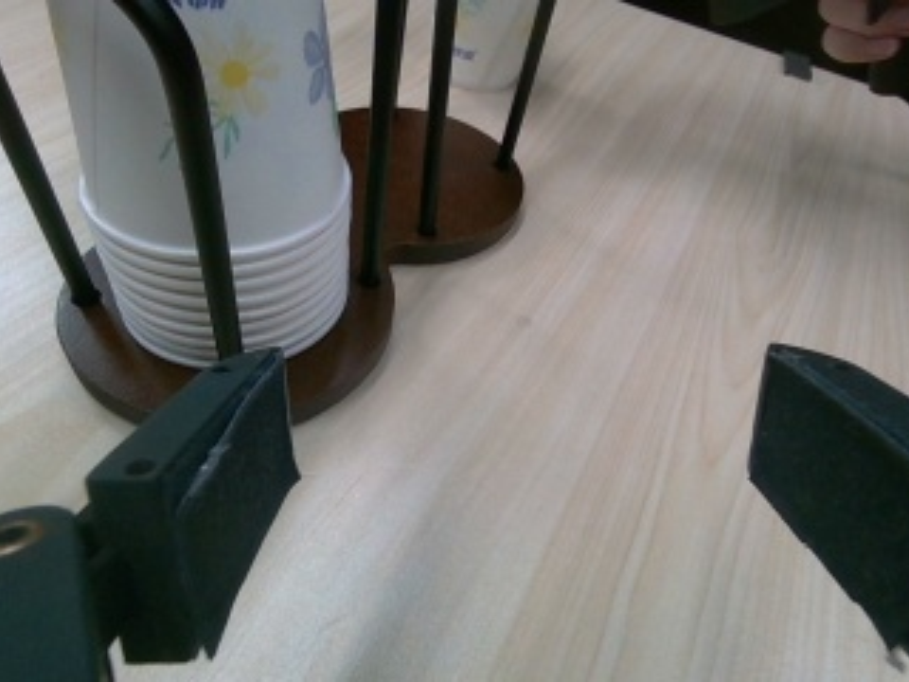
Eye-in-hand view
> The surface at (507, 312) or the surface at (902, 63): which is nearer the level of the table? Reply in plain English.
It's the surface at (507, 312).
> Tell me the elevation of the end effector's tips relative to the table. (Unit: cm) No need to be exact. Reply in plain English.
The tips are 8 centimetres up.
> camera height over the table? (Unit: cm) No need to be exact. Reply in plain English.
The camera is at 16 centimetres.
